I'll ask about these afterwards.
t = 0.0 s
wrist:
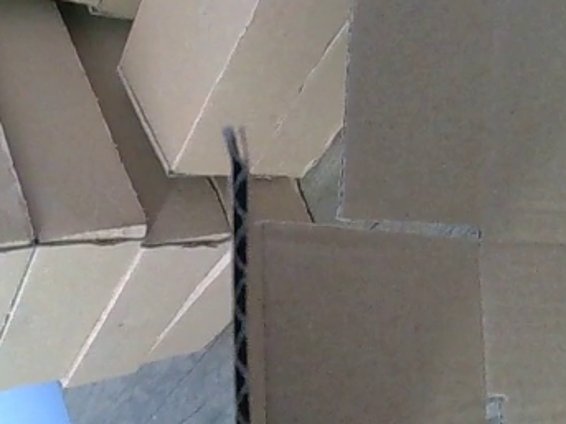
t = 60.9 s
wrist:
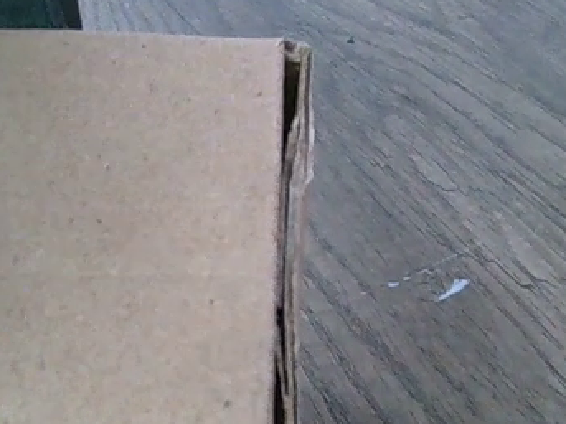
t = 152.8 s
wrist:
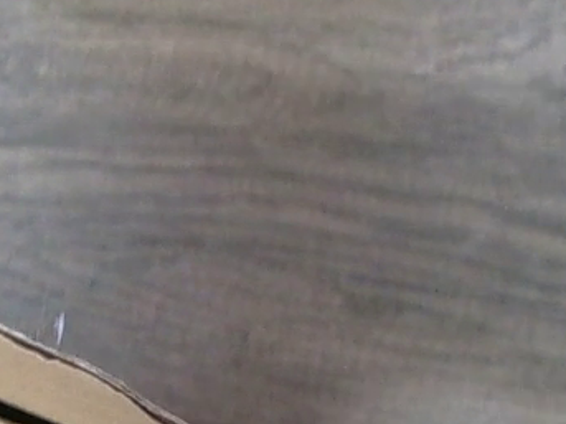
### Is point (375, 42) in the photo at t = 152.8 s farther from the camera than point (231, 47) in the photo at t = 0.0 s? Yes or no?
No

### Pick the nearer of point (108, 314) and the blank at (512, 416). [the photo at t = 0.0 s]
The blank at (512, 416)

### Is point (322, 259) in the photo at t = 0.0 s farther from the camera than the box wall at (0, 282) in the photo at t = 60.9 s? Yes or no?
Yes

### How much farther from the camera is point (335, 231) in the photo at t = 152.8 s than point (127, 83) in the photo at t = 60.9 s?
16.3 cm

